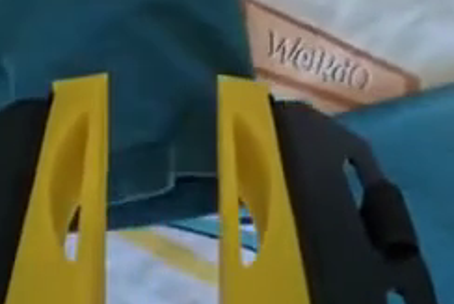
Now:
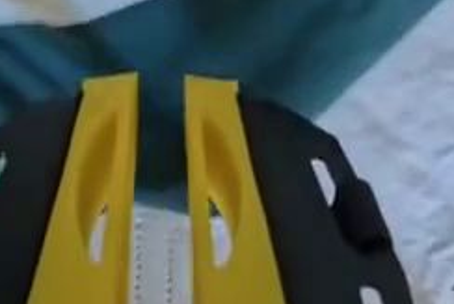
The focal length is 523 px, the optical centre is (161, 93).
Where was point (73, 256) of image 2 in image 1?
moved
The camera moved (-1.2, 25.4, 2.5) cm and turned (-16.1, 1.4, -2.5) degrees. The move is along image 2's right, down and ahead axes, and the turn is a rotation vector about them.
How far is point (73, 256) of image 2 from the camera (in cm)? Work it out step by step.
In image 1: it moved, so can't triangulate
Depth ≈ 7.6 cm
